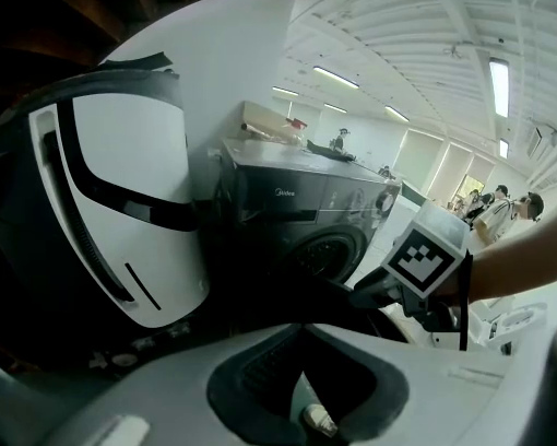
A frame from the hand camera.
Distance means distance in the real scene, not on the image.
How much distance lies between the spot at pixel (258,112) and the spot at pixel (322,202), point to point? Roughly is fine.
1.4m
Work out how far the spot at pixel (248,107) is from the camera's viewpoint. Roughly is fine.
1.4m
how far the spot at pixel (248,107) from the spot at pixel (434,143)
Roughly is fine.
5.4m
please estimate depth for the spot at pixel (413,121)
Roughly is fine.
3.6m
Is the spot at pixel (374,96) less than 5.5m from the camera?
yes
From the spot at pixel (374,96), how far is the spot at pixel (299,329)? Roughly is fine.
5.2m
